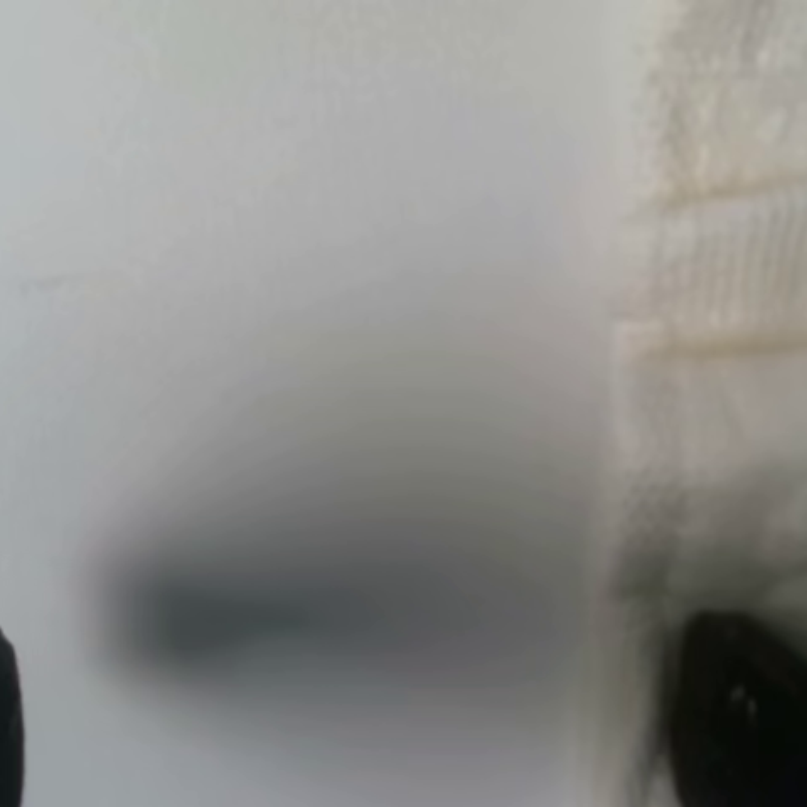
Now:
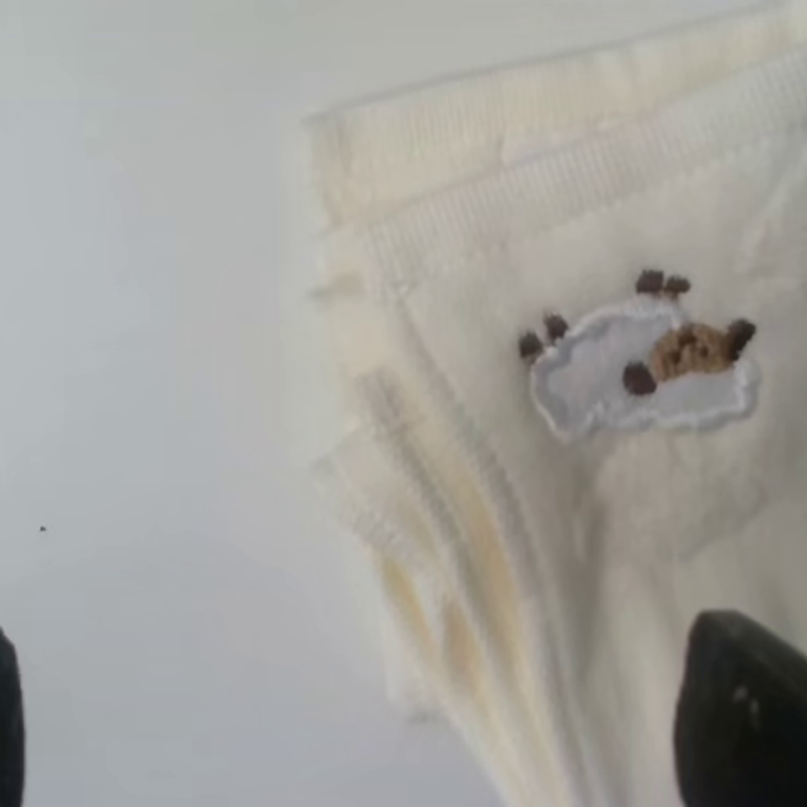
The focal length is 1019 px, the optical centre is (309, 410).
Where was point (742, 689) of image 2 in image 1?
on the gripper
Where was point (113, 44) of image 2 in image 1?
out of view
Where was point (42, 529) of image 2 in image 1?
out of view
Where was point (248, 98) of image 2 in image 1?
out of view
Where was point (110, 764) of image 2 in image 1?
out of view
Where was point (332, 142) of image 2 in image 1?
out of view
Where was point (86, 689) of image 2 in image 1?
out of view
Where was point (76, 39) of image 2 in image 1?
out of view
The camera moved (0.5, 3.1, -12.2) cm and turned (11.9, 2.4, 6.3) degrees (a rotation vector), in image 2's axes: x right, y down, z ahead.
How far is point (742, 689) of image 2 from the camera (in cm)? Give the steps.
Match in image 1: it moves with the camera, so can't triangulate
Depth by eye: about 10.6 cm
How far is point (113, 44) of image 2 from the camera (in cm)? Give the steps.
Match in image 1: out of view, so can't triangulate
Depth by eye: about 22.2 cm
